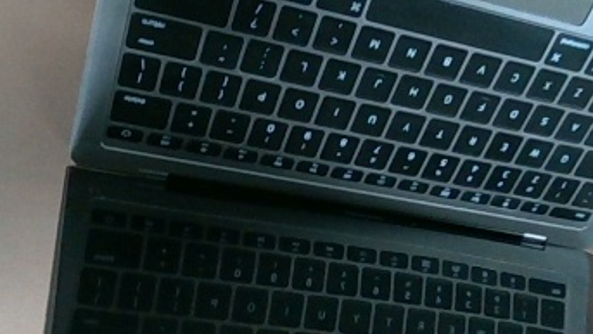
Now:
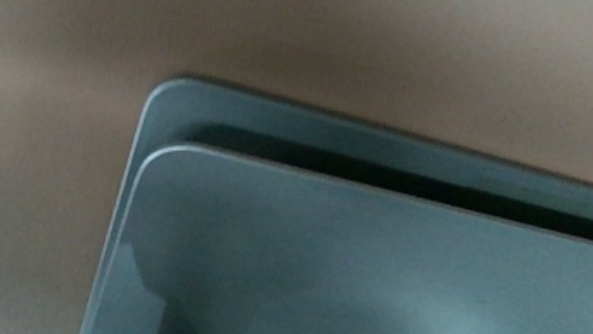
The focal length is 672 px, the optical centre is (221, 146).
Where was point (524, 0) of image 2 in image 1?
out of view
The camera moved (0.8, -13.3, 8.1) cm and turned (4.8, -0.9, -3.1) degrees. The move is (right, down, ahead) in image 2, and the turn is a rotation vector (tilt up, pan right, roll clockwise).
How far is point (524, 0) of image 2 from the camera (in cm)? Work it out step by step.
Match in image 1: out of view, so can't triangulate
Depth by eye: about 15.7 cm
